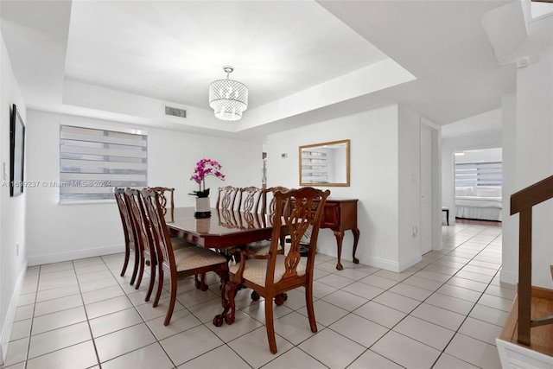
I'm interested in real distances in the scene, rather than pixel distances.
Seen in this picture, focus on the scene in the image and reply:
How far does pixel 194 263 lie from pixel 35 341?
3.81 feet

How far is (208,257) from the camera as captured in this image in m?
2.22

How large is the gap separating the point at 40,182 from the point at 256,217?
323 centimetres

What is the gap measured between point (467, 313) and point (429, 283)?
0.71 metres

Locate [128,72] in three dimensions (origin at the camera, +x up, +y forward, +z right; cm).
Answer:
(135, 309, -179)

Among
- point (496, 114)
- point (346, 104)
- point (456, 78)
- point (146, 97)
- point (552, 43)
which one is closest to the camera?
point (552, 43)

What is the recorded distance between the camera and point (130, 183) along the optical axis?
14.4ft

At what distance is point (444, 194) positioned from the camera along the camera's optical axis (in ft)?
23.7

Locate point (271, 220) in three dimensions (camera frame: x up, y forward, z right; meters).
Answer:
(-0.35, 2.48, -0.05)

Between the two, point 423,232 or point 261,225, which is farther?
point 423,232

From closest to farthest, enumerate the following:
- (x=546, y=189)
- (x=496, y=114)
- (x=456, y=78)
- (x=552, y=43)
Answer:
(x=546, y=189) < (x=552, y=43) < (x=456, y=78) < (x=496, y=114)

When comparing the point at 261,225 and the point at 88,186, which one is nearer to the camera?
the point at 261,225

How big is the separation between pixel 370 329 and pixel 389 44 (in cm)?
220

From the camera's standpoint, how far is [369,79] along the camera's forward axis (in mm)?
2910

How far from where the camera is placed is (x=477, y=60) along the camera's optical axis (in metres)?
2.20

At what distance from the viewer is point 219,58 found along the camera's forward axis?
273 centimetres

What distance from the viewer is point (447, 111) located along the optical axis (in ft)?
12.0

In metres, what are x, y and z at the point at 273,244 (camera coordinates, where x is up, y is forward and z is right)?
(-0.40, 1.70, -0.02)

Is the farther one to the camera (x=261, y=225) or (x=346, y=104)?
(x=346, y=104)

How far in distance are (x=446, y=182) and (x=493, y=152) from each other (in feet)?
10.3

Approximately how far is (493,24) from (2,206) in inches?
145

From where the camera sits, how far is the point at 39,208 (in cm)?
361

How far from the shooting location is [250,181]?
6.09 meters
